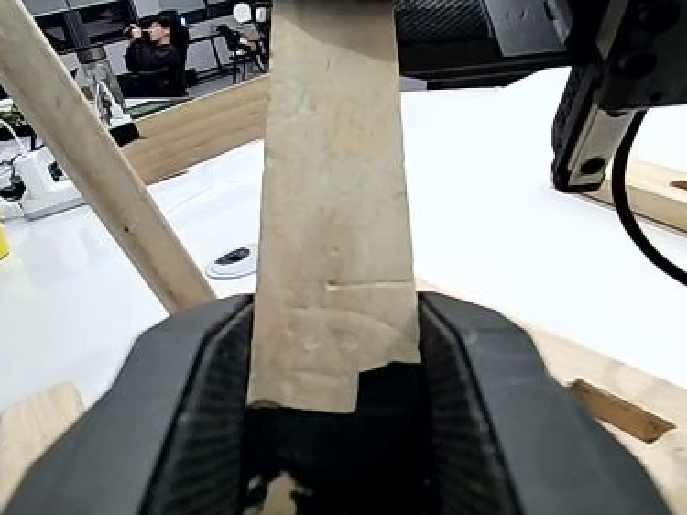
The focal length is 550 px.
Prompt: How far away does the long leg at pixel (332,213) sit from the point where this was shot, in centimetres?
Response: ~10.3 centimetres

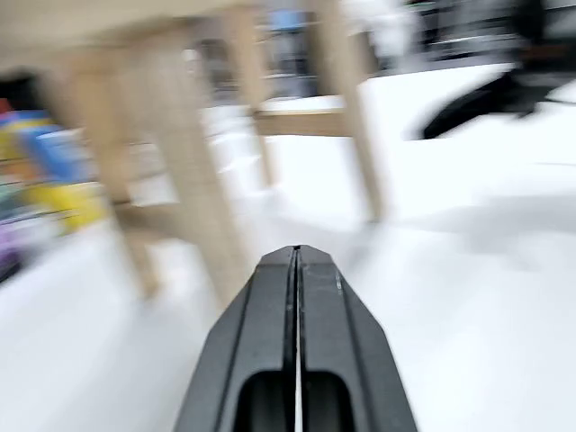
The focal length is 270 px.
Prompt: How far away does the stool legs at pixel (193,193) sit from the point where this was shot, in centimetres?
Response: ~15.1 centimetres

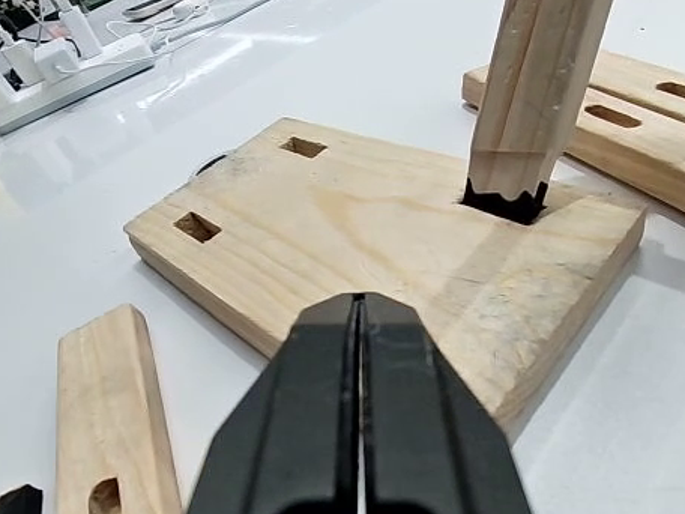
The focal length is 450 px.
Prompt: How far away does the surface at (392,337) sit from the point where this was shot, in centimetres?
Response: ~7.7 centimetres

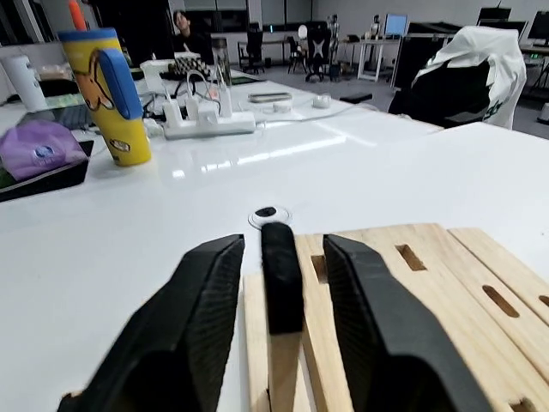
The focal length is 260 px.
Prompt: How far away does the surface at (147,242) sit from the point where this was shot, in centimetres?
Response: ~30.7 centimetres

